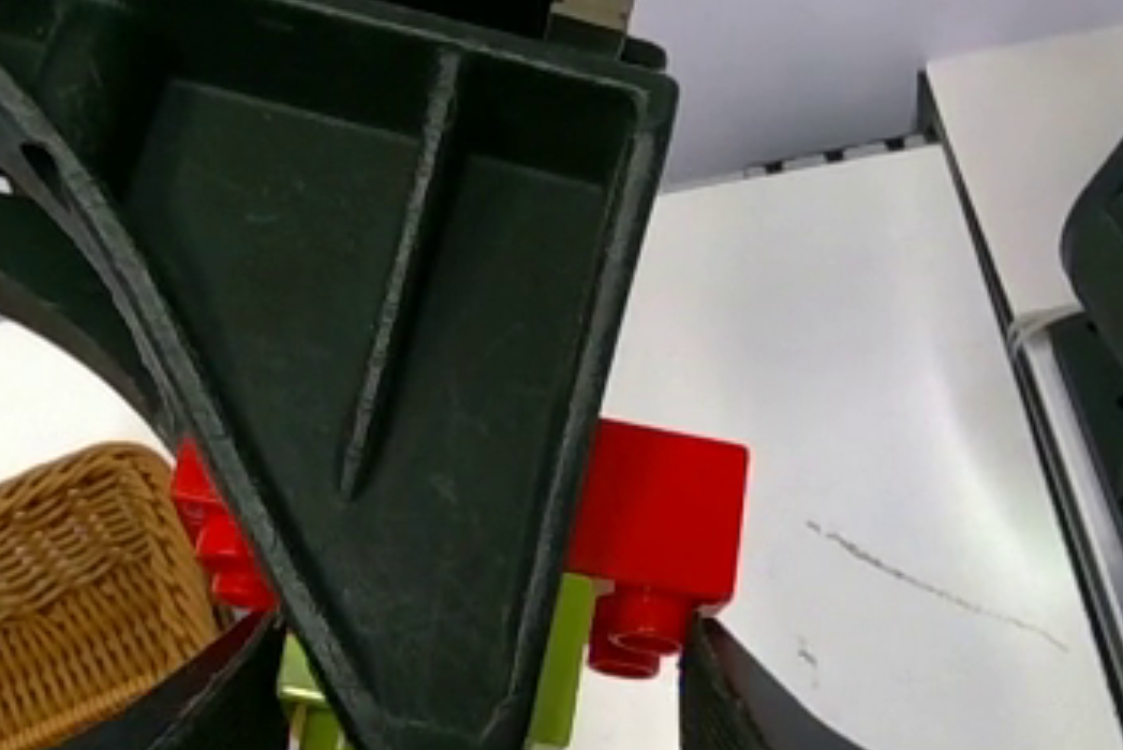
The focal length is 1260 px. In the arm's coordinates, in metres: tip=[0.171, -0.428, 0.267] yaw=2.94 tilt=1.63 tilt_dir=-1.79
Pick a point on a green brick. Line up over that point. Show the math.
Green brick: pixel (558, 667)
Spot straight below the gripper: (483, 646)
Gap right in the picture ≈ 0.010 m
Gap up in the picture ≈ -0.007 m
Picture right, in the arm's axes = (cos(yaw), sin(yaw)) = (cos(2.94), sin(2.94)) = (-0.980, 0.200)
Picture up, in the arm's axes = (-sin(yaw), cos(yaw)) = (-0.200, -0.980)
Move = gap right · picture right + gap up · picture up = 0.010 · (-0.980, 0.200) + (-0.007) · (-0.200, -0.980) = (-0.008, 0.009) m
Target = tip + move = (0.171, -0.428) + (-0.008, 0.009) = (0.163, -0.419) m
Distance to move = √((-0.008)² + 0.009²) = 0.012 m
Lined up to begin with (within 0.02 m)? 0.012 < 0.02, so yes
